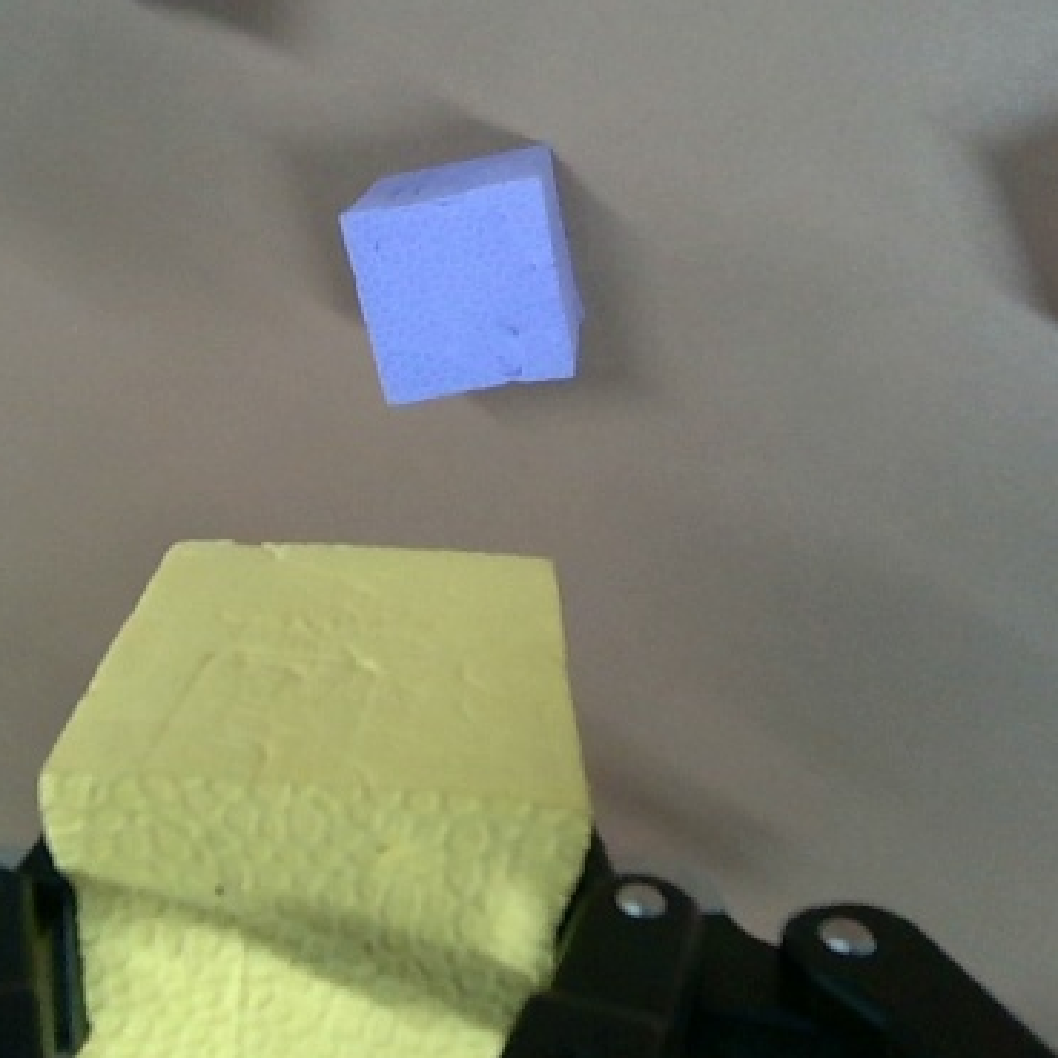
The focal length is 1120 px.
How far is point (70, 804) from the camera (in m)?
0.12
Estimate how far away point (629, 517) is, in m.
0.41
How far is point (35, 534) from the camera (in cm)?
46.0
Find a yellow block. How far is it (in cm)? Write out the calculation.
Pixel: (319, 801)
Endpoints: (44, 815), (589, 815)
Apparent span = 589 - 44 = 545 px
Physical span ≈ 5.7 cm
Distance from the camera = focal length * physical span / apparent span = 1120 * 5.7 / 545 = 11.7 cm
